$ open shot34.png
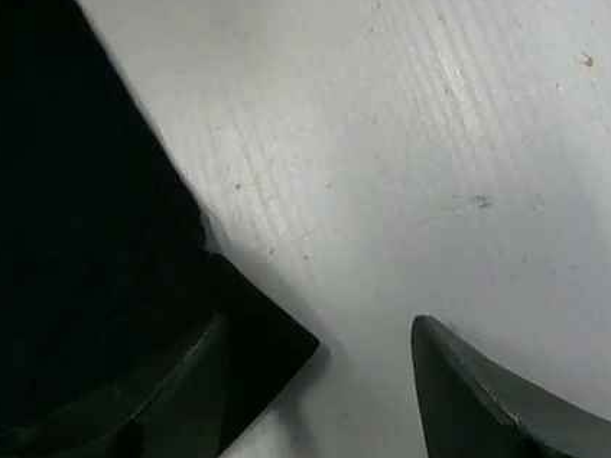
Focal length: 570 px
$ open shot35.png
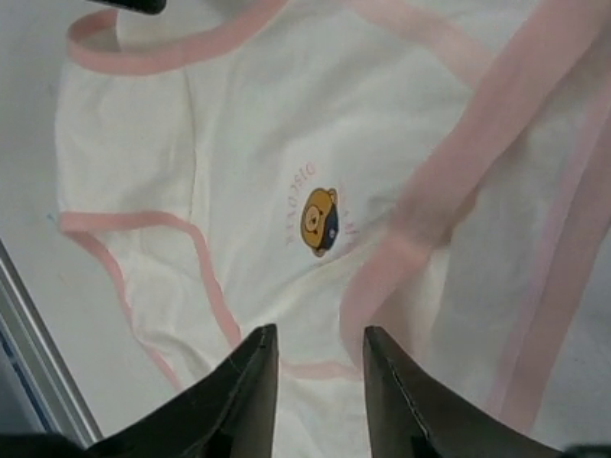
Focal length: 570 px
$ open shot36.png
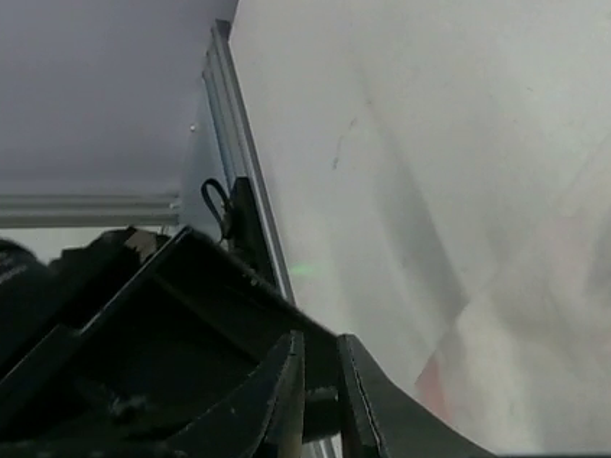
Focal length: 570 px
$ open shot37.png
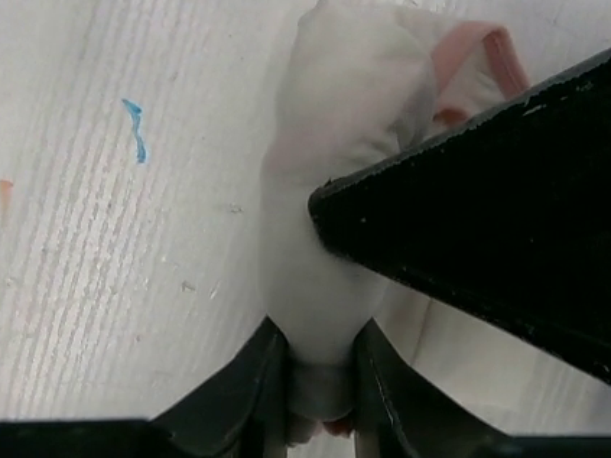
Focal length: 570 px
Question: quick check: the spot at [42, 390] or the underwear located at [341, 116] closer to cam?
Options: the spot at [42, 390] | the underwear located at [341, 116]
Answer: the underwear located at [341, 116]

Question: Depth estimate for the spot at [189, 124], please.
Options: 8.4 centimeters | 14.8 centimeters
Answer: 14.8 centimeters

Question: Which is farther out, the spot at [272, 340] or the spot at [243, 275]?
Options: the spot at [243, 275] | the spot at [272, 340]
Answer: the spot at [243, 275]

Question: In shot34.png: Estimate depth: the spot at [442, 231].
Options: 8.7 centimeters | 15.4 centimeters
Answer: 15.4 centimeters

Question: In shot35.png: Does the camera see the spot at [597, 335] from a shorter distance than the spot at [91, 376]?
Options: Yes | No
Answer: Yes

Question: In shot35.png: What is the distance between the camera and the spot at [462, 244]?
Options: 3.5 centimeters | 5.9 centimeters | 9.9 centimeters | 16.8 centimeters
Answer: 16.8 centimeters

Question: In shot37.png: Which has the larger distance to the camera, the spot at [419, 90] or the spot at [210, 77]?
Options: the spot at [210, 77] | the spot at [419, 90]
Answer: the spot at [210, 77]

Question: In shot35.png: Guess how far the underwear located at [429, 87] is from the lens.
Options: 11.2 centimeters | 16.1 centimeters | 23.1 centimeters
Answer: 16.1 centimeters

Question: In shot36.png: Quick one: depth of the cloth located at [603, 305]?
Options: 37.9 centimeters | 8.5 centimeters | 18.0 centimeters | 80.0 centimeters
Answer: 18.0 centimeters

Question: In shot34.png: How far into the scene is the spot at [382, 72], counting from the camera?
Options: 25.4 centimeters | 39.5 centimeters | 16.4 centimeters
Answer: 16.4 centimeters

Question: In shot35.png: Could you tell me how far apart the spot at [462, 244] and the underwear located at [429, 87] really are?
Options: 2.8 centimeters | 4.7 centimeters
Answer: 4.7 centimeters

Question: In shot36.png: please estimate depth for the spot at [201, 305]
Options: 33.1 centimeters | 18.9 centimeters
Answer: 18.9 centimeters

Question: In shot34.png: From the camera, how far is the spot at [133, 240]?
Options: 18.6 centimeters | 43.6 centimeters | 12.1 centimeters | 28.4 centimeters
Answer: 18.6 centimeters

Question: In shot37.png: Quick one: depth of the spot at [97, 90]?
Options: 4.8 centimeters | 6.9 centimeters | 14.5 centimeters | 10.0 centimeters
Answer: 14.5 centimeters

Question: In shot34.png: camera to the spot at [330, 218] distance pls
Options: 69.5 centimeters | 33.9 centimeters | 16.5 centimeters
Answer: 16.5 centimeters

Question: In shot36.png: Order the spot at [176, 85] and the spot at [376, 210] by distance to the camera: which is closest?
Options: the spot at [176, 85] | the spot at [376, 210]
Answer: the spot at [376, 210]

